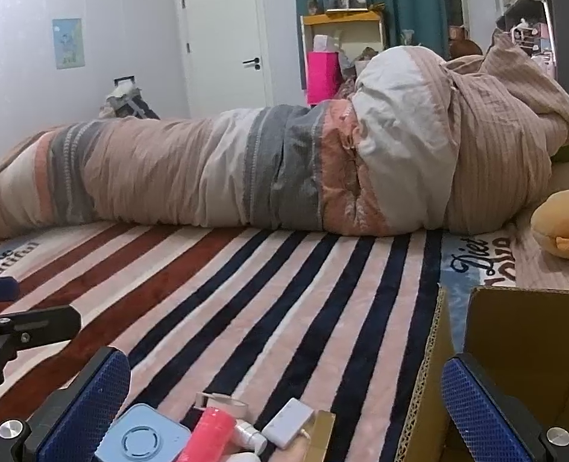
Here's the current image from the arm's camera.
**Is the camera closer to point <284, 12> than to point <493, 27>? Yes or no?**
no

**Is the camera closer to point <422, 28> than to point <176, 47>? Yes or no?**
yes

**Is the camera closer to point <84, 95> than to point <317, 398>? Yes or no?**
no

